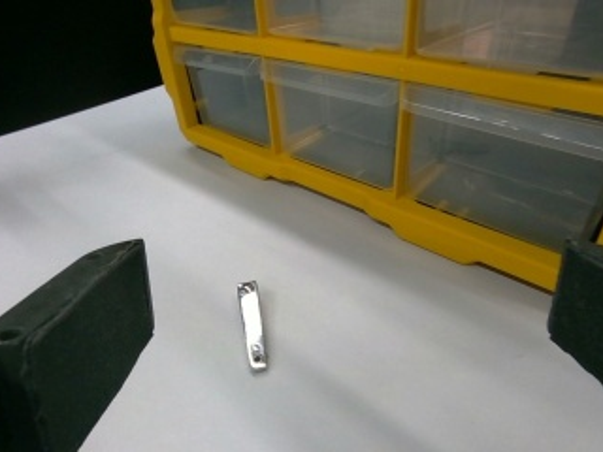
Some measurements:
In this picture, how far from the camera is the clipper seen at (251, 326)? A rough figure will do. About 23 centimetres from the camera.
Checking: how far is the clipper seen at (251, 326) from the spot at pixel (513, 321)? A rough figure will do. My estimate is 14 centimetres.
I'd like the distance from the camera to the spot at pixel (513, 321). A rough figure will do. Close to 22 centimetres.
